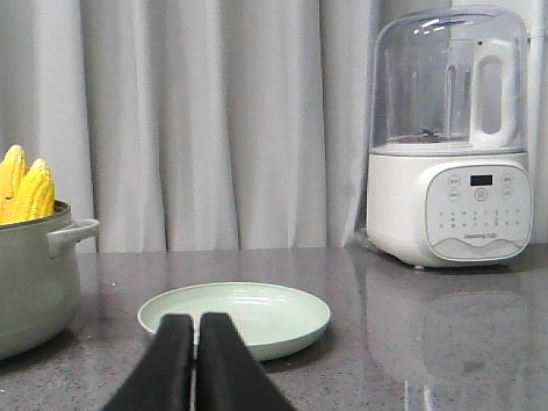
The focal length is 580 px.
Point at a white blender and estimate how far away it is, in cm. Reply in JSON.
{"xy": [448, 182], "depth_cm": 77.8}
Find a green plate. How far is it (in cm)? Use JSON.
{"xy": [279, 319], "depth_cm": 61.7}
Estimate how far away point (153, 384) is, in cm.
8.8
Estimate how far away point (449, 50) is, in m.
0.830
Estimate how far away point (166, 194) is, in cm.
100.9
